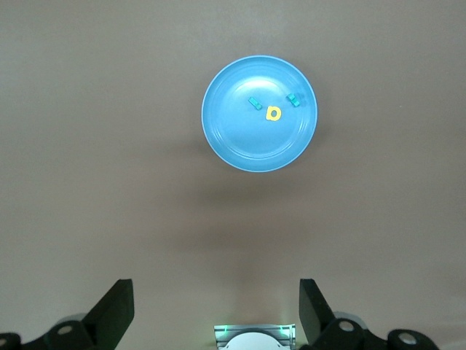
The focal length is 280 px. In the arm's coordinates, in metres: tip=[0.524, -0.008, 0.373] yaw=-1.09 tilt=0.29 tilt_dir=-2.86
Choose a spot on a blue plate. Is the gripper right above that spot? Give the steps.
Blue plate: pixel (259, 112)
Spot straight below the gripper: (241, 137)
Offset right in the image ≈ 0.033 m
Offset up in the image ≈ 0.044 m
Image right, in the arm's axes = (cos(yaw), sin(yaw)) = (cos(-1.09), sin(-1.09)) = (0.462, -0.887)
Image up, in the arm's axes = (-sin(yaw), cos(yaw)) = (0.887, 0.462)
Move = offset right * image right + offset up * image up = 0.033 * (0.462, -0.887) + 0.044 * (0.887, 0.462) = (0.054, -0.009) m
Goal = tip + move = (0.524, -0.008) + (0.054, -0.009) = (0.578, -0.017) m
Distance to move = sqrt(0.054^2 + (-0.009)^2) = 0.055 m
Lined up (within 0.02 m)? 0.055 >= 0.02, so no
